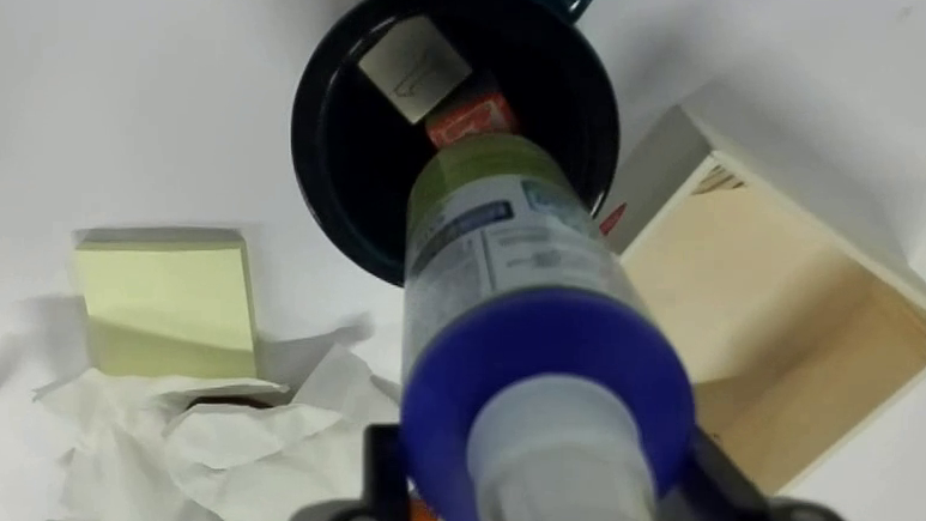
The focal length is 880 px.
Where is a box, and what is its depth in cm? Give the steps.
Location: (792, 306)
Endpoints: (637, 149), (873, 418)
Apparent size = √((873 − 637)² + (418 − 149)²) = 358 px
True size ≈ 14.7 cm
Distance from the camera = focal length × true size / apparent size = 880 × 14.7 / 358 = 36.1 cm
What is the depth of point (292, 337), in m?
0.430
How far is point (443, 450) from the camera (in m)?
0.156
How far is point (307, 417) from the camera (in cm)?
41.5
